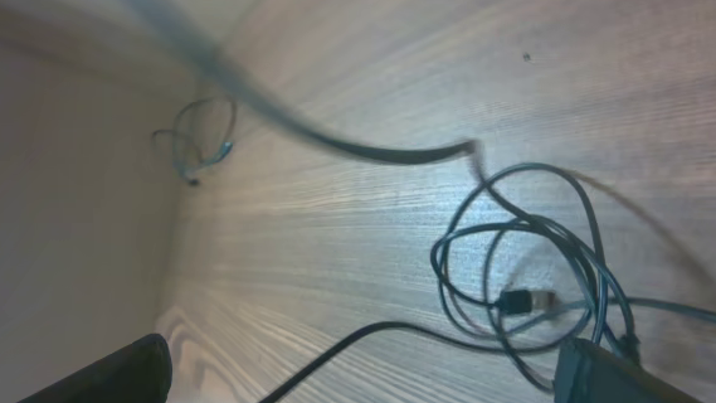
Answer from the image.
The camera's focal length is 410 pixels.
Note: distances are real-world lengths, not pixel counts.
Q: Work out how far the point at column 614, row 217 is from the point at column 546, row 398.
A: approx. 4.2 inches
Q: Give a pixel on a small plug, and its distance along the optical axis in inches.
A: column 534, row 301, 9.3 inches
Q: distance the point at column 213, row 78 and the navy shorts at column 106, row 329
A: I can't tell, because I don't see any navy shorts.
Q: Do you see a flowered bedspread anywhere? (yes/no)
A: no
